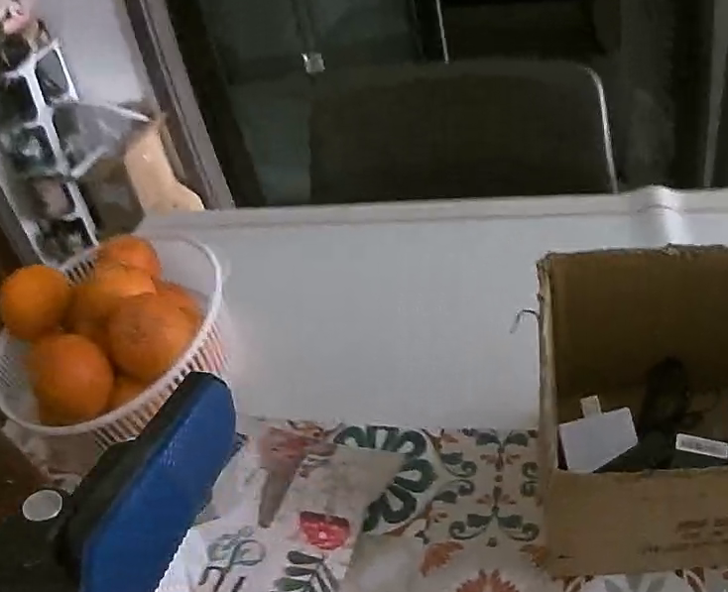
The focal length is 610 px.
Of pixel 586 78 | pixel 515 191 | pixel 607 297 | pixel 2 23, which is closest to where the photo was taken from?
pixel 607 297

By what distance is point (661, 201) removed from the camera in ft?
1.90

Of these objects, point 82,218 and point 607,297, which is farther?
point 82,218

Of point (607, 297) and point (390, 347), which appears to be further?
point (390, 347)

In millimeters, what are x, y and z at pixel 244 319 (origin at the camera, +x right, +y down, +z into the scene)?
(-120, 26, 607)

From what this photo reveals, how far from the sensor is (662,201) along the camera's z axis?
1.899 feet

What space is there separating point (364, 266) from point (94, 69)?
4.825 ft

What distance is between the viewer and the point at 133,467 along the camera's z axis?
92 millimetres

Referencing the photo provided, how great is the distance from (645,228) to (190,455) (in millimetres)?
556

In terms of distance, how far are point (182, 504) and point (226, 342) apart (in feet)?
1.53

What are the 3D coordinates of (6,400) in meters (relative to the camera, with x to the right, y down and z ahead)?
(-0.332, 0.105, 0.488)

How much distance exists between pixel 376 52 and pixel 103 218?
1.00 meters

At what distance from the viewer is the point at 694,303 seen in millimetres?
340

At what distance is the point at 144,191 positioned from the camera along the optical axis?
67.45 inches

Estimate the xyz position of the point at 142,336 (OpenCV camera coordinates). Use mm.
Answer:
(-173, 35, 453)

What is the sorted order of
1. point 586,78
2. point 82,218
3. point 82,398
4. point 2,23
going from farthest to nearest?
point 82,218
point 2,23
point 586,78
point 82,398

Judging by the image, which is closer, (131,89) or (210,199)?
(131,89)

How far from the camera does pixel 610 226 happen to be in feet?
1.88

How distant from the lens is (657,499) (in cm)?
24.7

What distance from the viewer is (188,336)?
482 millimetres

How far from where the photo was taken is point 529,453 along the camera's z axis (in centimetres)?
42.3

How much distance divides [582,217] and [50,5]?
1.71 metres

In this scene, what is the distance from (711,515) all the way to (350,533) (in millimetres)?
224
